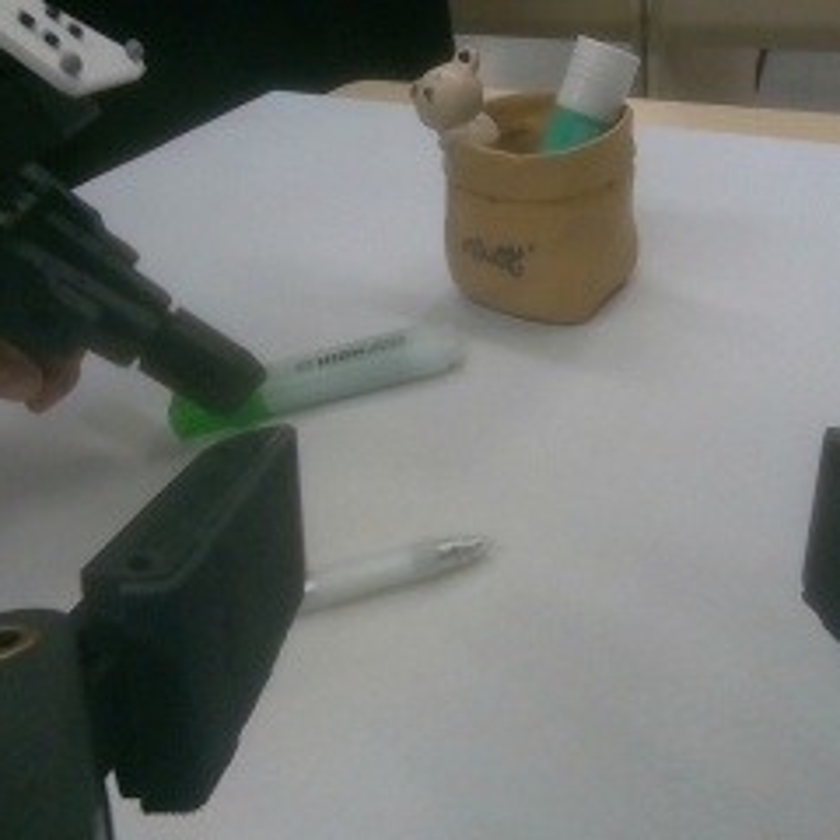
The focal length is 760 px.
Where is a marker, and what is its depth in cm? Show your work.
Position in the image: (411, 355)
Edge pixels: (168, 420), (458, 340)
Apparent span = √((458 - 168)² + (420 - 340)²) = 301 px
True span ≈ 12.0 cm
Depth = focal length × true span / apparent span = 760 × 12.0 / 301 = 30.3 cm
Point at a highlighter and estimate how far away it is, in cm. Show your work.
Position in the image: (603, 64)
Edge pixels: (562, 91), (617, 113)
Apparent span = √((617 - 562)² + (113 - 91)²) = 59 px
True span ≈ 2.3 cm
Depth = focal length × true span / apparent span = 760 × 2.3 / 59 = 29.6 cm
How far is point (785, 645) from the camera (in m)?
0.20
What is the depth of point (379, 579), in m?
0.23
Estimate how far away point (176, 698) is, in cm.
6.7
